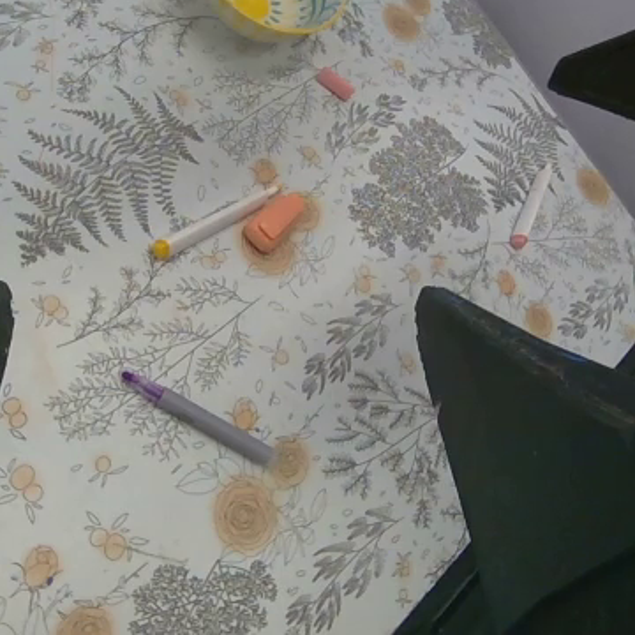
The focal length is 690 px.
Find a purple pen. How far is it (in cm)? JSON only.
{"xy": [164, 397], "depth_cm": 39.5}
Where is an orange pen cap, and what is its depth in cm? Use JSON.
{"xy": [274, 221], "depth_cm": 46.2}
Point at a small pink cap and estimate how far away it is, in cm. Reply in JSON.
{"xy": [328, 78], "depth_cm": 55.1}
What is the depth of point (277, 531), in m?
0.399
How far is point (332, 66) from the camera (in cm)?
56.8
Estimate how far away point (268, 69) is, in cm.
53.7
